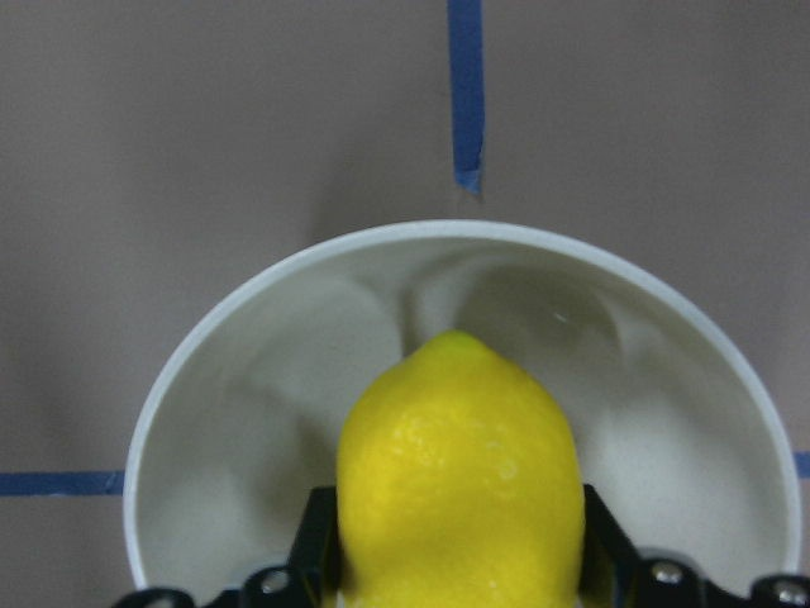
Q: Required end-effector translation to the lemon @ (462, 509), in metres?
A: right by 0.001 meters / up by 0.013 meters / back by 0.023 meters
